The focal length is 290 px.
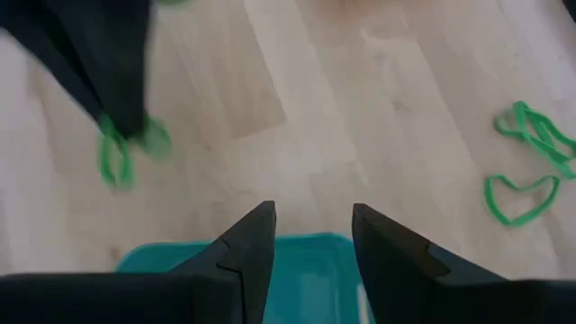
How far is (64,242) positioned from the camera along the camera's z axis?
0.222 meters

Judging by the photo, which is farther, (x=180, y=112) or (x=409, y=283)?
(x=180, y=112)

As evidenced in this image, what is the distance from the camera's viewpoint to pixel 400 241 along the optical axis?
74mm

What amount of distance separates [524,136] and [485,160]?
40mm

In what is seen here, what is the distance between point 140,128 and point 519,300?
0.151 m

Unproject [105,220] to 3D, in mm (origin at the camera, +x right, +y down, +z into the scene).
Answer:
(-144, 45, 227)

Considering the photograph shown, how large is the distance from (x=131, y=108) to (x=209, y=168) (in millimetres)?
107

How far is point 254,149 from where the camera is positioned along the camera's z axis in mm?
243

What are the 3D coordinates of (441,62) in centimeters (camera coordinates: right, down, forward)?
(14.0, -9.2, 26.6)

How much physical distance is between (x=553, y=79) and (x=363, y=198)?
21.4 cm

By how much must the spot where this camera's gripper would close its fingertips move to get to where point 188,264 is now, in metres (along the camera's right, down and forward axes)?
(-0.032, 0.003, -0.048)

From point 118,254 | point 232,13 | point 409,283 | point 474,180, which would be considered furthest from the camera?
point 232,13

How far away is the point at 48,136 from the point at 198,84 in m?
0.130

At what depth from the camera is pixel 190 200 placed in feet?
0.764

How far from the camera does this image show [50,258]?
220 millimetres

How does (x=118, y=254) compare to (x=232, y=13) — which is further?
(x=232, y=13)

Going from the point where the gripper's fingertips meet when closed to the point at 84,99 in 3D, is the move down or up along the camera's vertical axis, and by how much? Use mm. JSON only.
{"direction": "up", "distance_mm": 46}

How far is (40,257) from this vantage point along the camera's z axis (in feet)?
0.720

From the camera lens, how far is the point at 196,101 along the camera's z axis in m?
0.250

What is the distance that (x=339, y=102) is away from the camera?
25.5 centimetres

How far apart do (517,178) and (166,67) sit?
1.043ft

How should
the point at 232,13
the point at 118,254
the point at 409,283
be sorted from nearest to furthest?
the point at 409,283
the point at 118,254
the point at 232,13

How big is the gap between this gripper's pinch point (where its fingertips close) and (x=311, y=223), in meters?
0.127

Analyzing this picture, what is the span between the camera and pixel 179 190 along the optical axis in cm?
23.4

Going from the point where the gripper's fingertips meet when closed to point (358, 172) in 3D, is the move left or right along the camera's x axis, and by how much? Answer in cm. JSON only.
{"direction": "right", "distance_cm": 4.7}

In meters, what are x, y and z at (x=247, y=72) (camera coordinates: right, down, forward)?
(-0.037, -0.079, 0.257)

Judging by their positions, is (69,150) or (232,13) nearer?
(69,150)
